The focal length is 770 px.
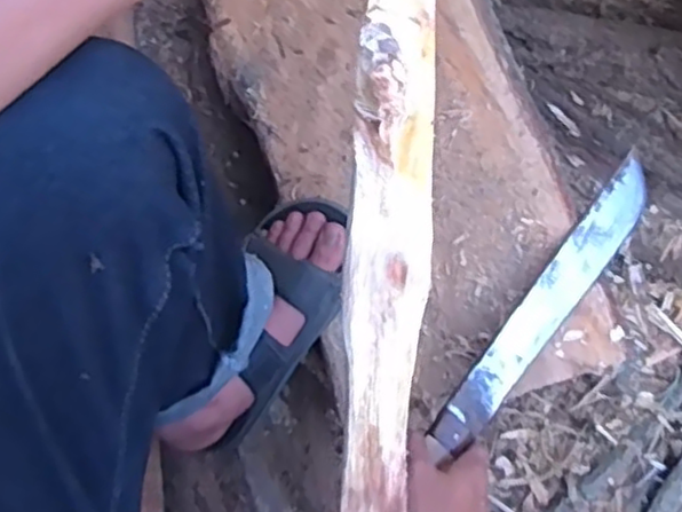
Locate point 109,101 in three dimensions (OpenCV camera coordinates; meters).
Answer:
(-0.099, -0.067, 0.324)

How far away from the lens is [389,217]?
0.374m

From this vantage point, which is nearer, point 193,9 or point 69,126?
point 69,126

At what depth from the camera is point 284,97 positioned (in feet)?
2.521

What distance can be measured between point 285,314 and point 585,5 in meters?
0.561

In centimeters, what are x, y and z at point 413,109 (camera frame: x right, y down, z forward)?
(3.5, -7.1, 36.1)

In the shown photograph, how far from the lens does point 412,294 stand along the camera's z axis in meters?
0.380

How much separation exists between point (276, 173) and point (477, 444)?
0.323 metres

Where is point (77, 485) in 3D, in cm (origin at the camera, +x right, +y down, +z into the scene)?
(-13.0, 11.0, 40.3)

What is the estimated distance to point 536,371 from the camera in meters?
0.680

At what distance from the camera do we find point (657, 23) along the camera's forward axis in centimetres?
91.5

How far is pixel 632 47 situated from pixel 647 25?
50mm

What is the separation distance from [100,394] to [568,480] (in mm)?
623

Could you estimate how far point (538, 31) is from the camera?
0.894m

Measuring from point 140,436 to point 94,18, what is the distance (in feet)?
0.771

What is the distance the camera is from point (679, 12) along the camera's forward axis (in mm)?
909

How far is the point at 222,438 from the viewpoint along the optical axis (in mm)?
752

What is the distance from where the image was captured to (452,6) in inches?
27.26

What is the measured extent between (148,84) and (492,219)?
1.370 ft
